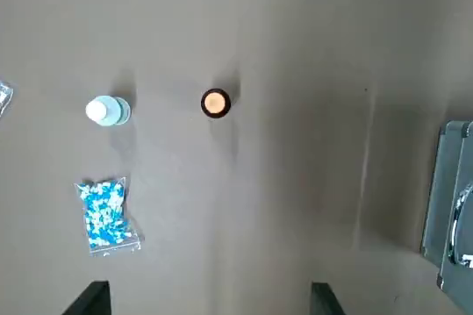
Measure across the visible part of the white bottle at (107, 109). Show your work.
Actual size ~ 4.4 cm
Endpoints: (107, 96), (107, 125)
Size in pixels = 125 - 96 = 29 px
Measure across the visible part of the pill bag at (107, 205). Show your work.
Actual size ~ 12.6 cm
Endpoints: (102, 181), (116, 249)
Size in pixels = sqrt((116 - 102)**2 + (249 - 181)**2) = 69 px
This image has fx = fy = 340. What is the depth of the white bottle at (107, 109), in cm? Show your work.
Depth = focal length * actual size / size in pixels = 340 * 4.4 / 29 = 51.6 cm
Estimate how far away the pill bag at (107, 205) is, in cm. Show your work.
Depth = focal length * actual size / size in pixels = 340 * 12.6 / 69 = 62.1 cm
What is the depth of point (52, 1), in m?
0.543
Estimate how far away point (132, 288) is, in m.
0.633
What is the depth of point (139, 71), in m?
0.565
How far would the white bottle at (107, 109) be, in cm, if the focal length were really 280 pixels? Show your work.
Depth = focal length * actual size / size in pixels = 280 * 4.4 / 29 = 42.5 cm
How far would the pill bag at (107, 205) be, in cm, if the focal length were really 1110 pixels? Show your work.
Depth = focal length * actual size / size in pixels = 1110 * 12.6 / 69 = 202.7 cm
